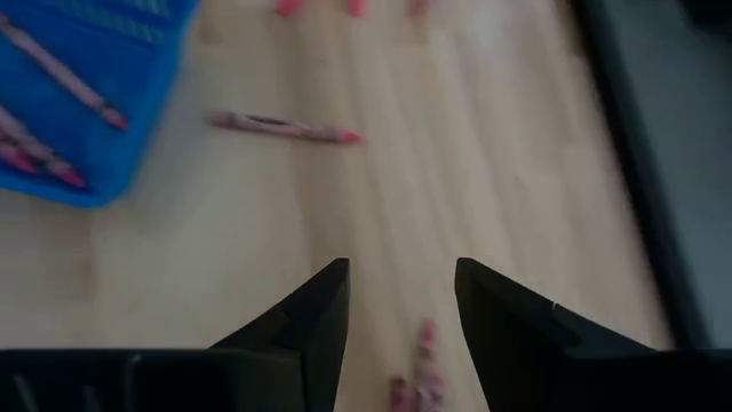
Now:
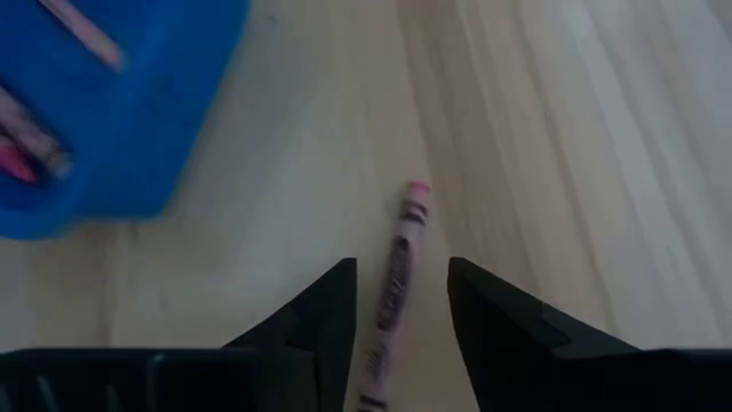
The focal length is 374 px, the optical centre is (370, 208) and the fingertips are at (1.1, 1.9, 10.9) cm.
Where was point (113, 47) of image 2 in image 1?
[89, 89]
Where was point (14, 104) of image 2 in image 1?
[18, 124]
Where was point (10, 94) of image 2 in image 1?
[13, 116]
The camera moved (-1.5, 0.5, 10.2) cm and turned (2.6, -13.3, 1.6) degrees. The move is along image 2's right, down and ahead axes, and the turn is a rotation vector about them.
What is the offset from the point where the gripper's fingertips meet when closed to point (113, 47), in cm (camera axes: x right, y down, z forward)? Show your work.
In image 1: (89, 89)
Lens distortion: small
With the camera's turn undone = (89, 89) rotated by (-2.6, 13.3, -1.6) degrees = (206, 127)
Parallax in x = 206 − 113 = 93 px
Pixels from centre = 206 − 370 = -164 px
Depth = (focal length × move right − pixels from centre × move ahead) / parallax = (374 × (-1.5) − (-164) × 10.2) / 93 = (-561 − (-1672.8)) / 93 = 1111.8 / 93 = 12.0 cm
Right of the camera = (x − centre x) × depth / focal length = (113 − 370) × 12.0 / 374 = -8.2 cm
Down from the camera = (y − centre y) × depth / focal length = (47 − 208) × 12.0 / 374 = -5.2 cm
From the fingertips = (right, down, depth) − fingertips = (-8.2, -5.2, 12.0) − (1.1, 1.9, 10.9) = (-9.3, -7.1, 1.1) cm
Between the fingers? no
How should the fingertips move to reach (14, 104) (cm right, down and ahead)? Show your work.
In image 1: (18, 124)
Lens distortion: small
With the camera's turn undone = (18, 124) rotated by (-2.6, 13.3, -1.6) degrees = (155, 161)
Parallax in x = 155 − 14 = 141 px
Pixels from centre = 155 − 370 = -215 px
Depth = (focal length × move right − pixels from centre × move ahead) / parallax = (374 × (-1.5) − (-215) × 10.2) / 141 = (-561 − (-2193)) / 141 = 1632 / 141 = 11.6 cm
Right of the camera ≈ -11.2 cm
Down from the camera ≈ -3.3 cm
From the fingertips = (right, down, depth) − fingertips = (-11.2, -3.3, 11.6) − (1.1, 1.9, 10.9) = (-12.3, -5.2, 0.7) cm
Between the fingers? no
